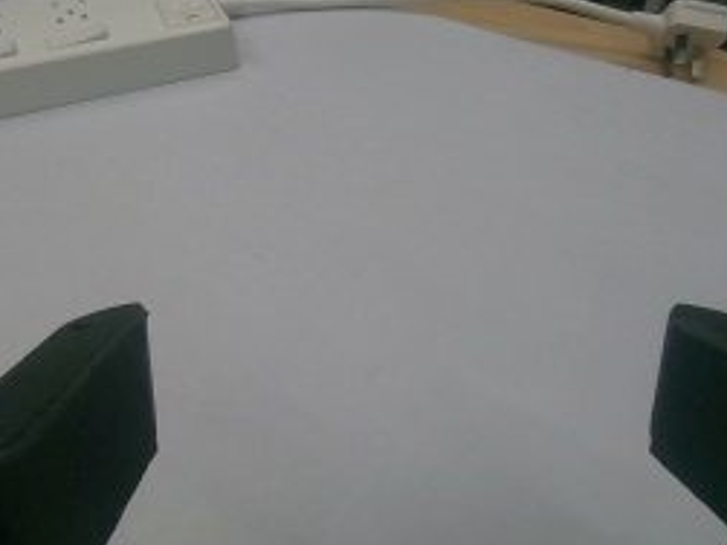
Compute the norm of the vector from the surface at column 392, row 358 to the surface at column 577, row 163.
I'd say 140 millimeters.
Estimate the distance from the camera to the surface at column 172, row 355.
Looks like 204 millimeters.
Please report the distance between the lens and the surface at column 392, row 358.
206 millimeters from the camera.
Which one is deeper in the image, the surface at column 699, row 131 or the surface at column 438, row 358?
The surface at column 699, row 131, it's more distant.
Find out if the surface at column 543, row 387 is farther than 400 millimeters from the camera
Nope.
